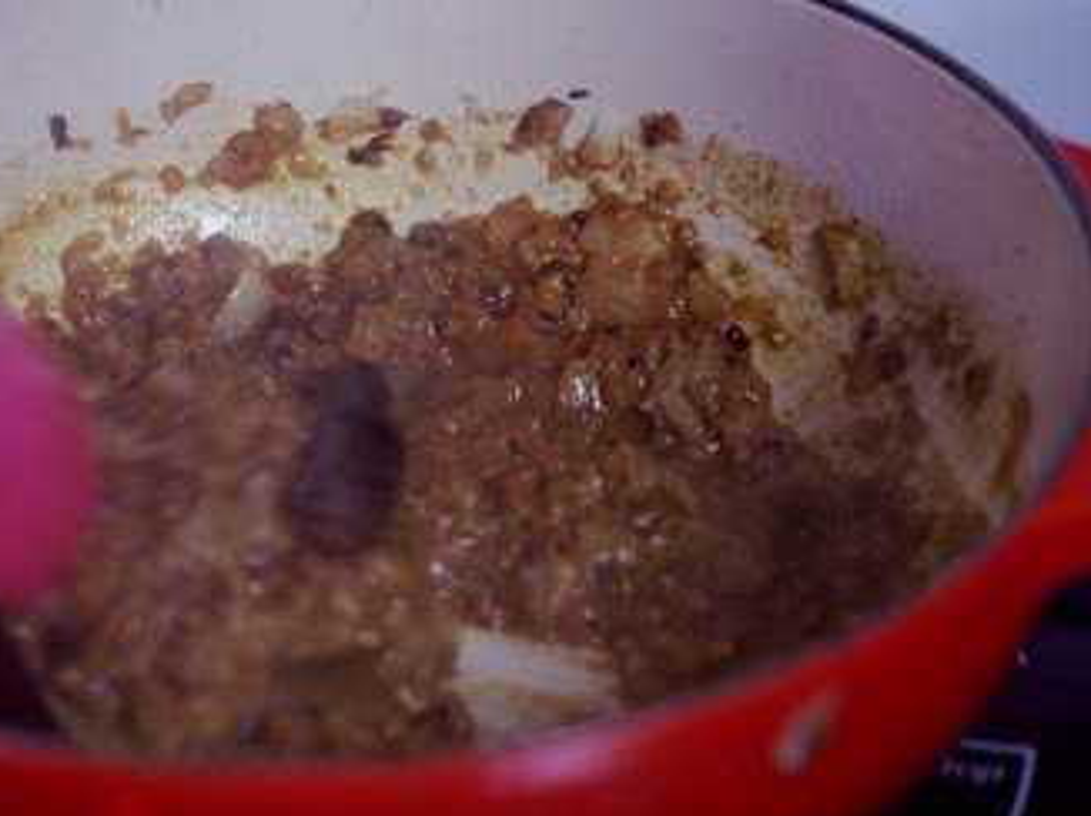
Camera distance of the chopped onion at x=530, y=683 (centimetres)?
=> 46.6
Work out how far the browned minced mixture is from the camera's viewpoint. Measure in centimetres.
=> 48.1
Find the distance between the spot at pixel x=215, y=21 and the chopped onion at x=530, y=683. Measure in centimetres.
=> 14.6
the depth at the spot at pixel x=821, y=65 (centimetres)?
=> 47.6
Does the spot at pixel x=838, y=58 lie beyond 40 centimeters of the camera? Yes or no?
=> yes
